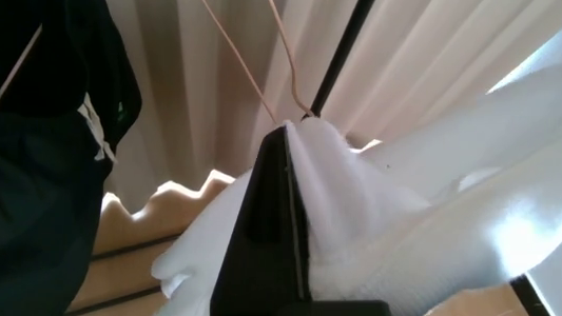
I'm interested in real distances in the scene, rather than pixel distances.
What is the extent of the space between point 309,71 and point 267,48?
0.756 ft

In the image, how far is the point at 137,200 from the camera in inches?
47.45

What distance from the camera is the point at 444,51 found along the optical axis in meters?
1.060

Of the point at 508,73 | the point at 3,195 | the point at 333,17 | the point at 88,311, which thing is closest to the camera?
the point at 3,195

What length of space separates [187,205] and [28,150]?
3.339 ft

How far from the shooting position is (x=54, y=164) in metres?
0.417

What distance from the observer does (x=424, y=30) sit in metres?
0.936

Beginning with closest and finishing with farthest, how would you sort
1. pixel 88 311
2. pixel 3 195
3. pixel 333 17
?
pixel 3 195 < pixel 333 17 < pixel 88 311

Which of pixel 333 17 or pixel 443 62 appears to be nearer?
pixel 333 17

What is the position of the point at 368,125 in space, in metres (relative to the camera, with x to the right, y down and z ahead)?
(0.342, -0.129, 1.379)

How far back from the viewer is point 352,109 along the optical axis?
121.6cm

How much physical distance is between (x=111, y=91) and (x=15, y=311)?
13.06 inches

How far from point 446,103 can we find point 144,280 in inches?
52.45

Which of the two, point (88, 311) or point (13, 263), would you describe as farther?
point (88, 311)

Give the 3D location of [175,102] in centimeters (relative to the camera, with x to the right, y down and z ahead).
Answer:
(-26.5, -13.9, 85.7)

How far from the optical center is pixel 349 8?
0.791m

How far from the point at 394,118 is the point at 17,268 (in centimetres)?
129.8

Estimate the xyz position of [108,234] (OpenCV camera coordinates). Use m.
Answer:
(-0.627, 0.276, 1.233)

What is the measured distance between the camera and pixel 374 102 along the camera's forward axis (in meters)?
1.226

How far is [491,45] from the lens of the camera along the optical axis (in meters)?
1.122

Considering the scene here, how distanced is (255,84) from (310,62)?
0.176 m

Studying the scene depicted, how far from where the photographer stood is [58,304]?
0.524 metres

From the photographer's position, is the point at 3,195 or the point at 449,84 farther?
the point at 449,84
